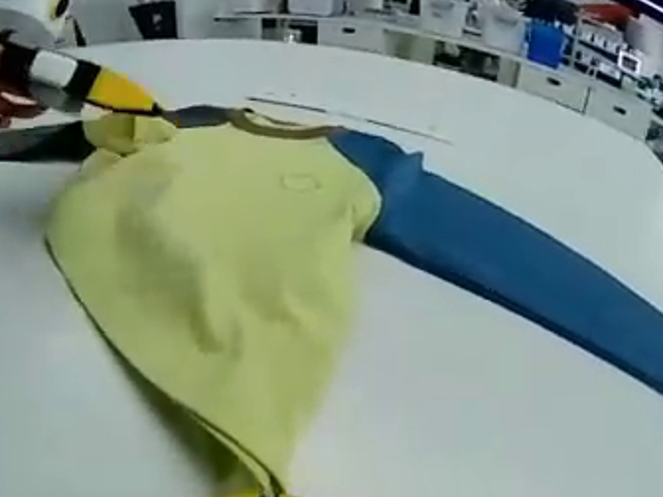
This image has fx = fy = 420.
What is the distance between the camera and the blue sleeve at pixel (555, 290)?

25 centimeters

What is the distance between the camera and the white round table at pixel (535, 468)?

16 centimeters

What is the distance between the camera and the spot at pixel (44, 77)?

22 centimeters

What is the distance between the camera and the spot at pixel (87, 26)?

266 centimeters

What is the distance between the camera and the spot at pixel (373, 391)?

18 centimeters

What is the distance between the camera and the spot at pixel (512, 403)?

18 centimeters

